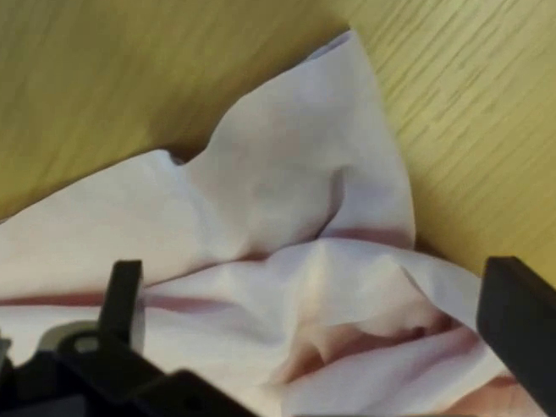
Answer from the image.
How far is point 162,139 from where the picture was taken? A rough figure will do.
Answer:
21cm
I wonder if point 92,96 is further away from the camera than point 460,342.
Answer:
no
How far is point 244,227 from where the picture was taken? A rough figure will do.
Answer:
23cm
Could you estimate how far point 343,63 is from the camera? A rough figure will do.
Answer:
20cm
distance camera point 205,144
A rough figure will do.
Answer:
22cm
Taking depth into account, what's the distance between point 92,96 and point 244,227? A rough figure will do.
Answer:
7cm
